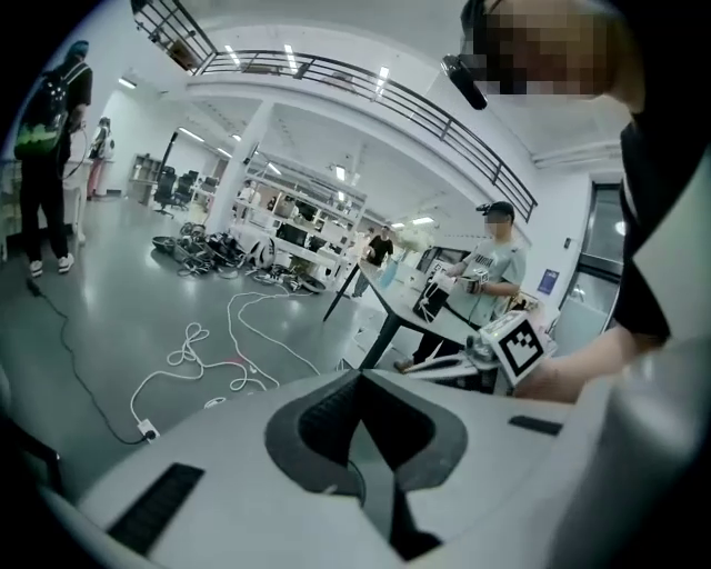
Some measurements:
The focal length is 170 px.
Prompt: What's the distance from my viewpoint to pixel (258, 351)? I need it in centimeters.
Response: I'd estimate 92.7 centimeters.

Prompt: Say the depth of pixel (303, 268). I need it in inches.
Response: Maybe 96.7 inches.

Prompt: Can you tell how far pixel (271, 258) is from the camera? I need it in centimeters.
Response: Roughly 210.1 centimeters.

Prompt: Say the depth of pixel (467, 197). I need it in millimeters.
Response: 2230 millimeters, roughly.

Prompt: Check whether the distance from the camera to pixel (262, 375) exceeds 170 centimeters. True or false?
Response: false

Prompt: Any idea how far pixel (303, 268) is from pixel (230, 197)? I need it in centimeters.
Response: ~159.7 centimeters

